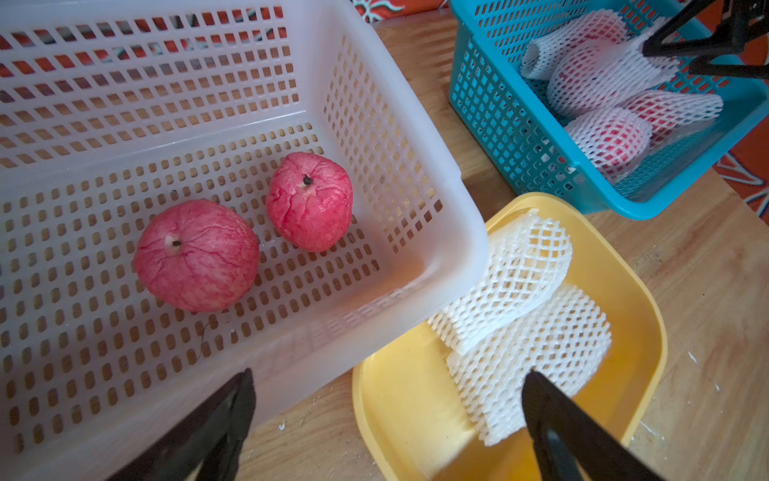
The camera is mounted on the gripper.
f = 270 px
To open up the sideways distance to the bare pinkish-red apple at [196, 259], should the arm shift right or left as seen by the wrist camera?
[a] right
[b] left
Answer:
[a] right
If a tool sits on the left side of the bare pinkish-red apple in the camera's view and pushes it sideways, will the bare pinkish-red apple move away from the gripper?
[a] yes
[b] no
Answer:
[b] no
